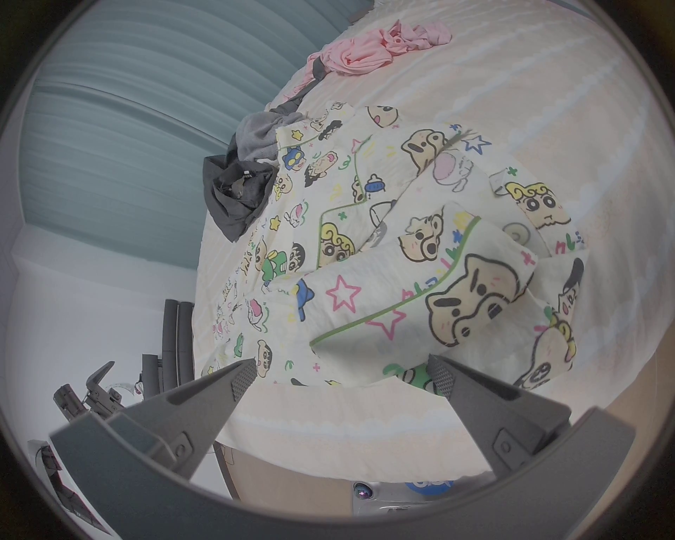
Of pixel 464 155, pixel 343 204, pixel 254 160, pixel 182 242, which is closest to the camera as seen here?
pixel 464 155

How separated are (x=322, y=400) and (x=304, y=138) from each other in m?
0.38

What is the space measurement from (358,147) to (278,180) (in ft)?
0.55

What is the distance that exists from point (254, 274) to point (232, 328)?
0.12m

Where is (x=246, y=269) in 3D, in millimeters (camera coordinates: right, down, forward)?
(-170, -2, 323)

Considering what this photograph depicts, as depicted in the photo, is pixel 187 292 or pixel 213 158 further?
pixel 187 292

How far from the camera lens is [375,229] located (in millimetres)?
165

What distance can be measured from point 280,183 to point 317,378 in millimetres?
286

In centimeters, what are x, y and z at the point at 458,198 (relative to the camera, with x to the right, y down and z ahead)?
(9.3, -5.4, 11.7)

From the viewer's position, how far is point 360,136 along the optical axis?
17.5 centimetres

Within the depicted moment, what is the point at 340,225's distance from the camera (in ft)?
0.53

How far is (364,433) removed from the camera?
0.404 feet

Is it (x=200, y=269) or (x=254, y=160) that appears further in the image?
(x=200, y=269)

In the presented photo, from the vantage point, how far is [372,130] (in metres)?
0.17

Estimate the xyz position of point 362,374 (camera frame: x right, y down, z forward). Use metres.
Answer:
(0.017, 0.067, 0.108)

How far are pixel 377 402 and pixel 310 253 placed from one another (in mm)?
157

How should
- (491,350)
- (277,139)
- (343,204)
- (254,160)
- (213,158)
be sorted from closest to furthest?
(491,350)
(343,204)
(277,139)
(254,160)
(213,158)

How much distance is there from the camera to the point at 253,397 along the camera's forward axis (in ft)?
0.78

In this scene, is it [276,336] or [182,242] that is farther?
[182,242]

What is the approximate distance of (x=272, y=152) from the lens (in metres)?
0.30

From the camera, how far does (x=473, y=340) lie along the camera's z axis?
9.0cm

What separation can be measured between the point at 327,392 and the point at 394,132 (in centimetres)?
25.5

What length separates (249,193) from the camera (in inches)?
13.16
